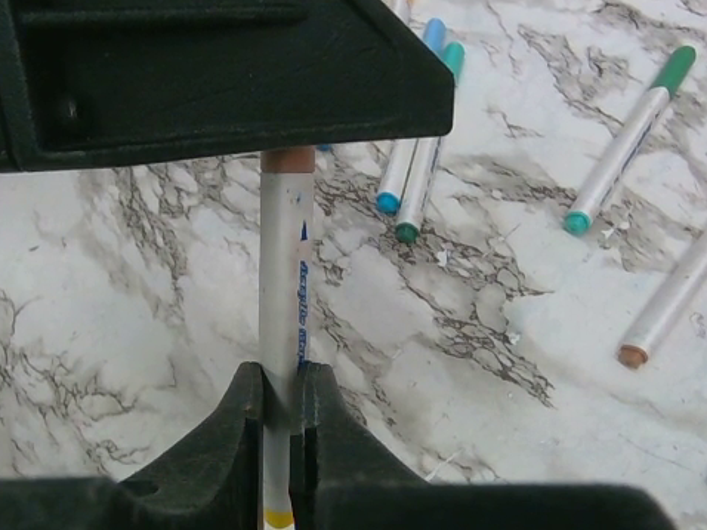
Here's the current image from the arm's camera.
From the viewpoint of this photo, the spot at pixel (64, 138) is 3.8 in away.
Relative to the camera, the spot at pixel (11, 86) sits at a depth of 3.5 in.
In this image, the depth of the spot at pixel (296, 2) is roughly 4.2 in.
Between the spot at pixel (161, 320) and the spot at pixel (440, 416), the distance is 6.3 in.
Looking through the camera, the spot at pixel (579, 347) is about 11.6 in away.
